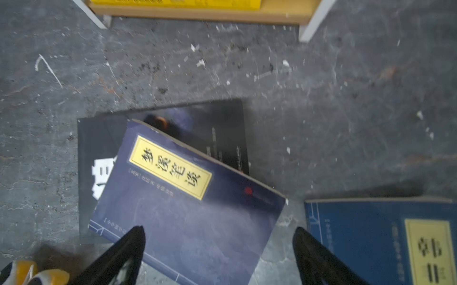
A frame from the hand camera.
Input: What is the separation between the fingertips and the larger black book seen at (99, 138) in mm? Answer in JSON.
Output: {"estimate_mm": 192}
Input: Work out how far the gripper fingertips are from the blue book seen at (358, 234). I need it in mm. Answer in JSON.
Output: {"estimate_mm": 169}
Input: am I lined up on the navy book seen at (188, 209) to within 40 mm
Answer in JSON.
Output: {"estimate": false}
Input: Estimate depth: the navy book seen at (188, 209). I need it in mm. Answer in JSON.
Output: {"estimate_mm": 176}
